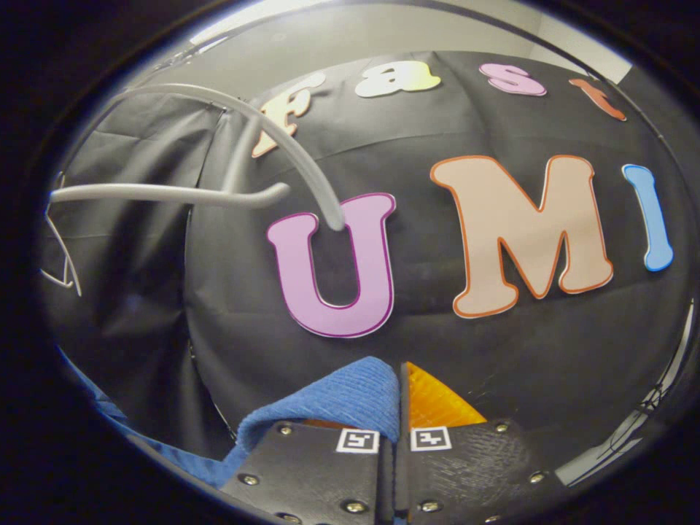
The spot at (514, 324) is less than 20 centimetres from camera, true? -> No
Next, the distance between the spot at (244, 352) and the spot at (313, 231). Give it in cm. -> 35.5 centimetres
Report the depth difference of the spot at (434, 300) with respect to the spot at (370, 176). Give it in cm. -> -5.3 centimetres
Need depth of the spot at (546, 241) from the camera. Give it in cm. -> 27.9 centimetres
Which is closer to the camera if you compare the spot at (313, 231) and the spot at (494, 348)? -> The spot at (494, 348)
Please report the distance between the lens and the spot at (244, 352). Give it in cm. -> 47.4 centimetres
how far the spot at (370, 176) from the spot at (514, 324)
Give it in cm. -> 39.2 centimetres
